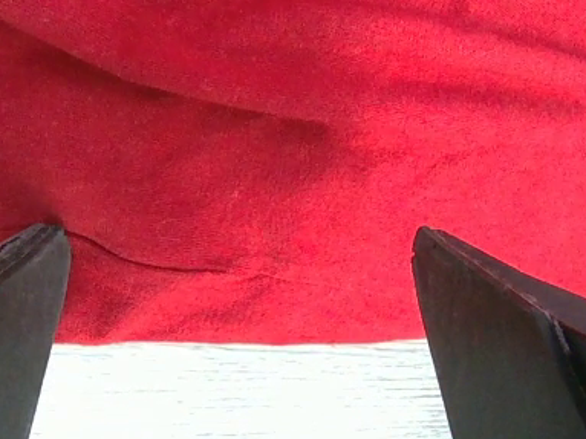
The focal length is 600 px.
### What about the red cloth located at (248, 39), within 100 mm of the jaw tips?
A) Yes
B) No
A

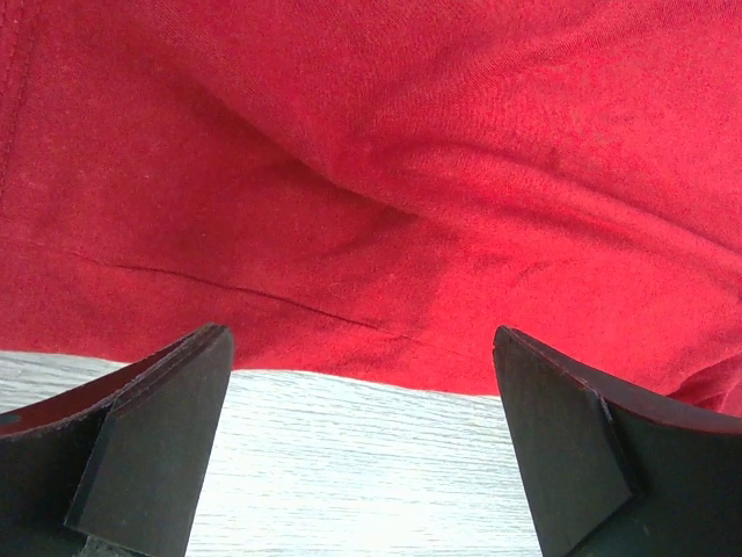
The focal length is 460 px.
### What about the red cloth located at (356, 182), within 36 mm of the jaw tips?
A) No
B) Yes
A

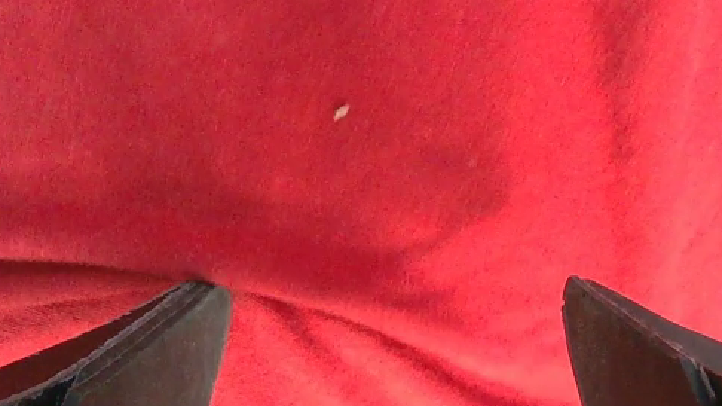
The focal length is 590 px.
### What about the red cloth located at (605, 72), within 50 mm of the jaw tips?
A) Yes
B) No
B

